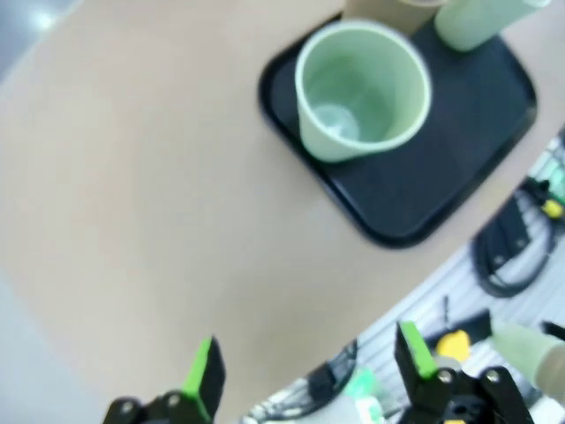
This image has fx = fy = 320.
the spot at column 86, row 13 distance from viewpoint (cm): 32.3
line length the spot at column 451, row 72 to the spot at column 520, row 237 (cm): 35.3
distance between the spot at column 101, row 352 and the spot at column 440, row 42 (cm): 60.0
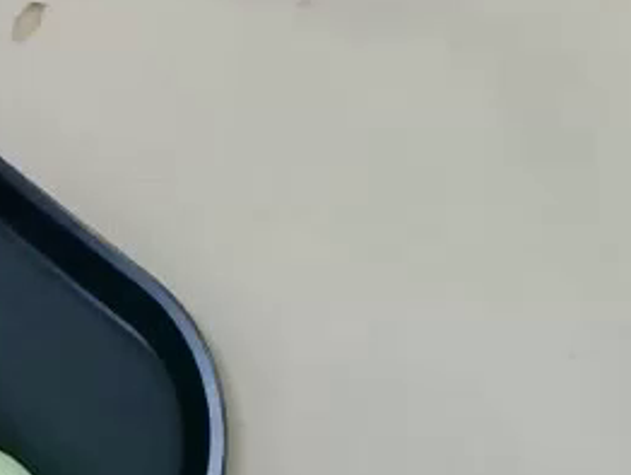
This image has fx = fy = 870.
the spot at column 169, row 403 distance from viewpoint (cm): 24.6
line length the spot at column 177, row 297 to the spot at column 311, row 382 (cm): 4.8
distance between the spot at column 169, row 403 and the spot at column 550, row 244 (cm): 12.5
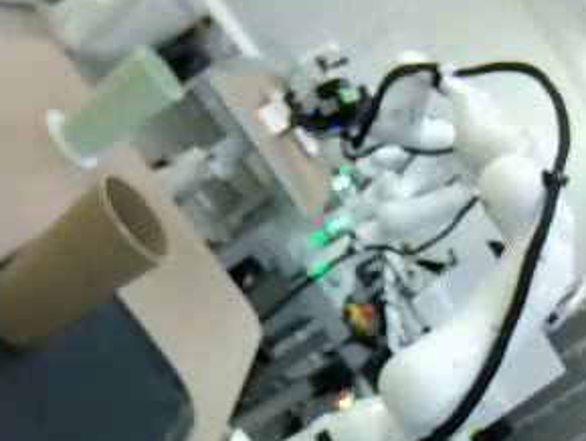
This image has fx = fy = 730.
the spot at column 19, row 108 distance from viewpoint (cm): 74.1
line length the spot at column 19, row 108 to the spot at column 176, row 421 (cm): 37.0
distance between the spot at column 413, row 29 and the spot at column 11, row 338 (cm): 459.5
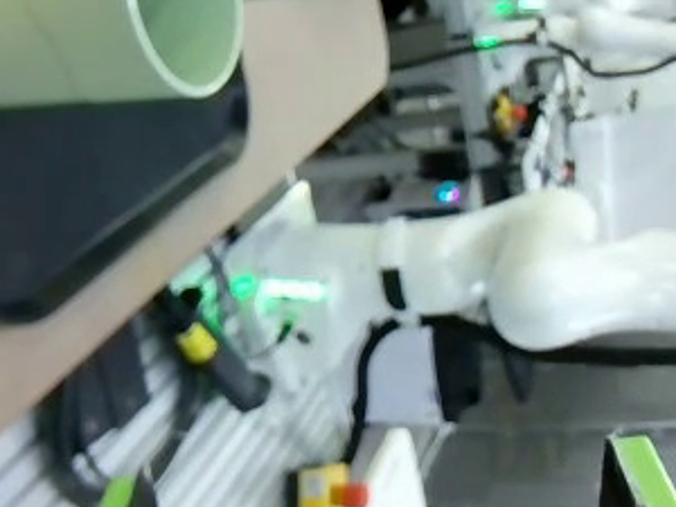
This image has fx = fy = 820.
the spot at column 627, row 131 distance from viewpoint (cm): 240.3
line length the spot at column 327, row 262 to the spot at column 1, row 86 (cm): 62.7
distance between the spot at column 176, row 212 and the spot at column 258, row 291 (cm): 36.8
